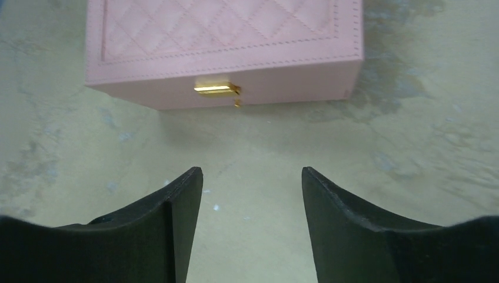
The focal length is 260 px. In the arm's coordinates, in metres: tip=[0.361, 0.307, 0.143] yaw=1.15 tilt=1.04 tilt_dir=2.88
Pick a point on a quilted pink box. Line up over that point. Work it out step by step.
Quilted pink box: at (182, 53)
Spot straight below the gripper: (284, 174)
Gap right in the image: about -0.061 m
Gap up in the image: about 0.091 m
Image right, in the arm's axes = (cos(yaw), sin(yaw)) = (cos(1.15), sin(1.15)) = (0.408, 0.913)
Image up, in the arm's axes = (-sin(yaw), cos(yaw)) = (-0.913, 0.408)
Move = gap right * image right + gap up * image up = -0.061 * (0.408, 0.913) + 0.091 * (-0.913, 0.408) = (-0.108, -0.019) m
Goal = tip + move = (0.361, 0.307) + (-0.108, -0.019) = (0.253, 0.288) m
Distance to move = sqrt((-0.108)^2 + (-0.019)^2) = 0.110 m
Lined up already (within 0.02 m)? 0.110 >= 0.02, so no
